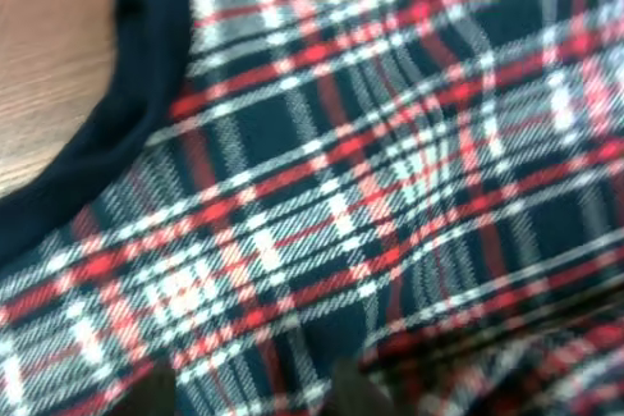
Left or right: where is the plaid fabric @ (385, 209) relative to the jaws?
right
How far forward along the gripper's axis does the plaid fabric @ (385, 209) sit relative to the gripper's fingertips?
6.3 centimeters
